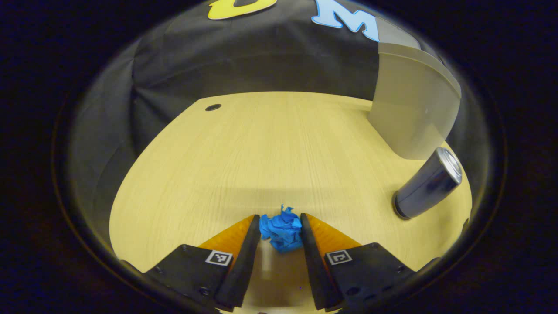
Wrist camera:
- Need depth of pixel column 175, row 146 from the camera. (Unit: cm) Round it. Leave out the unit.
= 25
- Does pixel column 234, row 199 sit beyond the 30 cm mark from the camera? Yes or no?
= No.
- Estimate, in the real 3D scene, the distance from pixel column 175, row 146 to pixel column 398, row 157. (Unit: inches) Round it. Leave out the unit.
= 20
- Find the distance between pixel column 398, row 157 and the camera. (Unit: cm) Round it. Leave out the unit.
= 23
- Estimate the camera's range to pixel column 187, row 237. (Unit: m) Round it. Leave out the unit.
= 0.12
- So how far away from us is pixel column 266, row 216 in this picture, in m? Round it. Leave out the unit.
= 0.14
